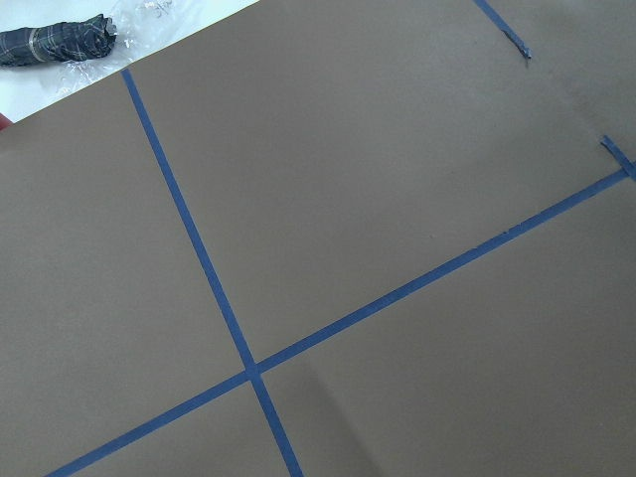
**How far away does pixel (x=253, y=428) sit from the point where this was shot, in centimeters? Leave out the unit.**
39.9

**Tell me the distance between the camera and pixel (x=171, y=359). Give it in centimeters. Leave out the unit.**
42.9

**From the camera, how far is pixel (x=591, y=54), in centimeters? Leave out the unit.**
47.9

**What's the distance from my viewpoint to pixel (x=373, y=103), in centimeters? Leave out the unit.**
49.4

**What's the range from the camera to pixel (x=339, y=183), in centimeters? Leave out the unit.**
46.7

